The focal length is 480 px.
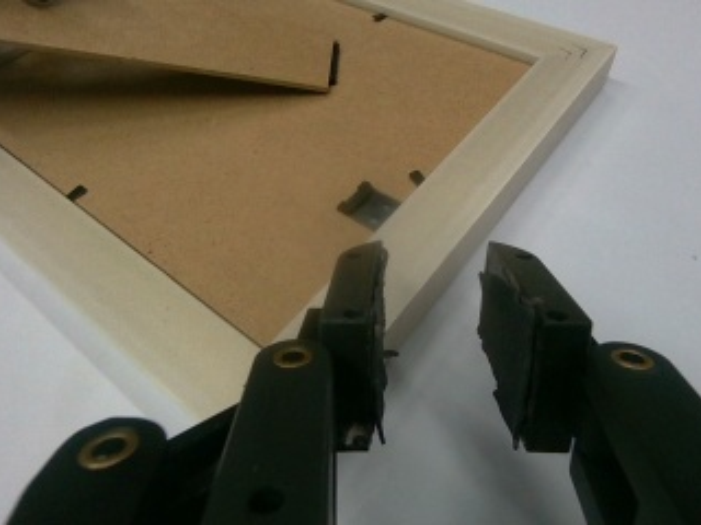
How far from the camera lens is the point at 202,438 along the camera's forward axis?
0.07m

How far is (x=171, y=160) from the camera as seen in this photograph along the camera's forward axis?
17.9cm

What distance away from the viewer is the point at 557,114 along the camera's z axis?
163mm

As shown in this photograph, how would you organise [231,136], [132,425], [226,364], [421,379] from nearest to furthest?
[132,425] → [226,364] → [421,379] → [231,136]

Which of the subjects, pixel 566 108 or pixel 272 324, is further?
pixel 566 108

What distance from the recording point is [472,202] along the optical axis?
14.6 centimetres

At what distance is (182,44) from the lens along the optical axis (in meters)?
0.18

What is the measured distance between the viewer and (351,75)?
0.20 m

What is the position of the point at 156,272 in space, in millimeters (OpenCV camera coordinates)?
(-56, 3, 142)

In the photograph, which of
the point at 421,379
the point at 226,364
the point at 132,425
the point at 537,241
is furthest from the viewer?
the point at 537,241

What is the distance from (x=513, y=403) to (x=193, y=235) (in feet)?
0.36

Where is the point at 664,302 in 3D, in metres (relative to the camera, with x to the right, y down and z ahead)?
(0.096, 0.012, 0.138)

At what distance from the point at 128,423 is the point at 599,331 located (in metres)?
0.12

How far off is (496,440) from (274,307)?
68 millimetres

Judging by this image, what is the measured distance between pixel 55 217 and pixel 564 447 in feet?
0.53

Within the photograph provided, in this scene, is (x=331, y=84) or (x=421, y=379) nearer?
(x=421, y=379)

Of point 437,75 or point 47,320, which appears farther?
point 437,75

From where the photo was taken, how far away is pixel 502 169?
0.500ft

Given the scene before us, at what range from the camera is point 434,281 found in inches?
5.11

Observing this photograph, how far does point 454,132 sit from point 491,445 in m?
0.11

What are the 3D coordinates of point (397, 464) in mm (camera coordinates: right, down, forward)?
(12, 53, 123)

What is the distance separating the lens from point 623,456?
0.172 ft

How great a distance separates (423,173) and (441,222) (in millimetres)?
27
